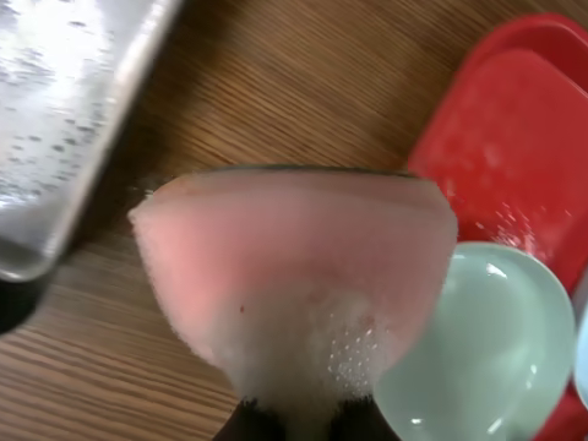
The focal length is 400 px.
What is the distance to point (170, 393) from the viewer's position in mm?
229

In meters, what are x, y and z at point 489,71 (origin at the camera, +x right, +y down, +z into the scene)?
(0.105, -0.080, 0.208)

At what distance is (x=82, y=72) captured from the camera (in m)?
0.17

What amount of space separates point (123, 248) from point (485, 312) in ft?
0.72

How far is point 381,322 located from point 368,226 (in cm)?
1.9

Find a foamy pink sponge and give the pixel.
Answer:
(298, 270)

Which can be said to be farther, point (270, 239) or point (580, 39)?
point (580, 39)

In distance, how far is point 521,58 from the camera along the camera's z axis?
0.686 feet

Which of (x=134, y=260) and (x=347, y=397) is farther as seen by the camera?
(x=134, y=260)

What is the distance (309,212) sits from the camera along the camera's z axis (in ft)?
0.26

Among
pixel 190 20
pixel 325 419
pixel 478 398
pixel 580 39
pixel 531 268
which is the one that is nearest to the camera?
pixel 325 419

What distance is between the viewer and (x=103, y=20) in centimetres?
17.1

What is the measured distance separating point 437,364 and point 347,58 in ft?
0.64

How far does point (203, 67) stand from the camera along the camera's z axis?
0.18 metres

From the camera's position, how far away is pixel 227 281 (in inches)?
3.09

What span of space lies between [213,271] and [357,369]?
33 millimetres

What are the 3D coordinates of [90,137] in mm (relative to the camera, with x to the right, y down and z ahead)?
(-91, -37, 182)

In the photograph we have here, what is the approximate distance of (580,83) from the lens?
21.9 centimetres
